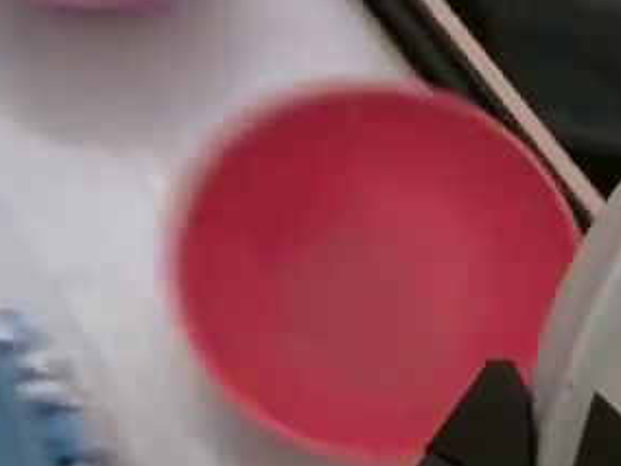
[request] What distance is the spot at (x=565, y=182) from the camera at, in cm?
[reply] ~35.9cm.
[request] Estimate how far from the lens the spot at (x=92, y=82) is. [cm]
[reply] ~37.3cm.
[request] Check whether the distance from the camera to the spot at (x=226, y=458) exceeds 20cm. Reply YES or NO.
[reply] YES.
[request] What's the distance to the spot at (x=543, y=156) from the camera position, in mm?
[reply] ~366mm.
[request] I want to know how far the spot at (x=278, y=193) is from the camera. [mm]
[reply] ~292mm.
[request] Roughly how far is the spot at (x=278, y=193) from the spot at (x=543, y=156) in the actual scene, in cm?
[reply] ~15.8cm.
